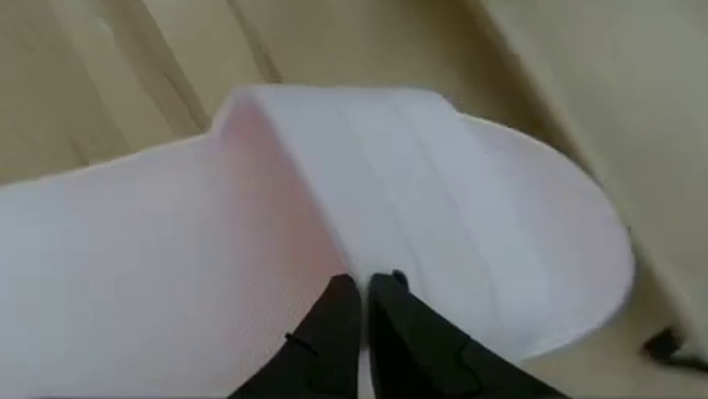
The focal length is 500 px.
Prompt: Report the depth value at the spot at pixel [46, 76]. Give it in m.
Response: around 0.270 meters

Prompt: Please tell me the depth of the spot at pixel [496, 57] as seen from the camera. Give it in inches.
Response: around 12.3 inches

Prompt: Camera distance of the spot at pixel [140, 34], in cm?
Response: around 28.1 centimeters

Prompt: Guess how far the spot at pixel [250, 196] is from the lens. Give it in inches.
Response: around 5.3 inches

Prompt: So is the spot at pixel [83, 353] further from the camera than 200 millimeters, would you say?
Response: no

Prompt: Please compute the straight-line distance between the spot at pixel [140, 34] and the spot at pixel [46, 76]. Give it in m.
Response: around 0.058 meters

